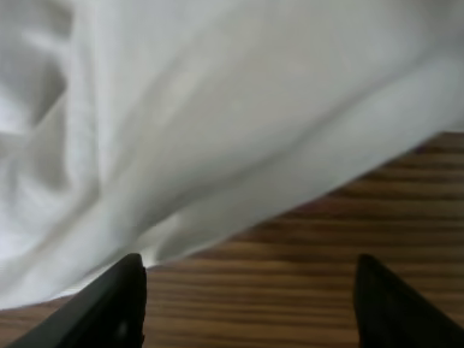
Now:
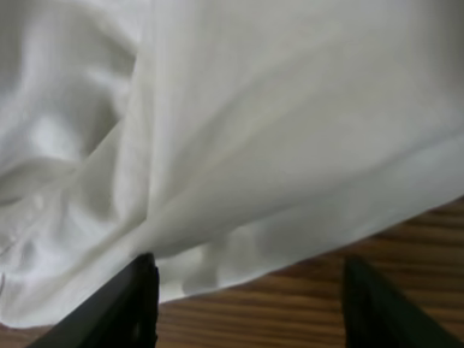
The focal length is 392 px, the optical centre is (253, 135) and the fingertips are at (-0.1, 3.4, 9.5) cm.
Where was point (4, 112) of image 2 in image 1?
out of view
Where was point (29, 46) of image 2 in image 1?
out of view
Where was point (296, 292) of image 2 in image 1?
[269, 256]
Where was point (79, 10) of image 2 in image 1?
out of view
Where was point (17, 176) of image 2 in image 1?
out of view
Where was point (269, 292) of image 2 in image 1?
[243, 258]
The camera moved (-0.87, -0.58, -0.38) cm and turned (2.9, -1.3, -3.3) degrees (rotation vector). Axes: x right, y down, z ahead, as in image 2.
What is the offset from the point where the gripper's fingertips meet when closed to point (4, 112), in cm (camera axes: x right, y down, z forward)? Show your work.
In image 1: out of view, so can't triangulate
Depth: about 8.8 cm
Right of the camera = (x - centre x) * depth / focal length = (4 - 253) * 8.8 / 392 = -5.6 cm
Down from the camera = (y - centre y) * depth / focal length = (112 - 135) * 8.8 / 392 = -0.5 cm
Offset = (right, down, depth) - fingertips = (-5.6, -0.5, 8.8) - (-0.1, 3.4, 9.5) = (-5.5, -3.9, -0.7) cm
Would closing now pinch that exact spot? no
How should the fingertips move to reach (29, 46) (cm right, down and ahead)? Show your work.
In image 1: out of view, so can't triangulate
Depth: about 8.6 cm
Right of the camera = (x - centre x) * depth / focal length = (29 - 253) * 8.6 / 392 = -4.9 cm
Down from the camera = (y - centre y) * depth / focal length = (46 - 135) * 8.6 / 392 = -2.0 cm
Offset = (right, down, depth) - fingertips = (-4.9, -2.0, 8.6) - (-0.1, 3.4, 9.5) = (-4.8, -5.4, -0.9) cm
Would closing now pinch that exact spot? no
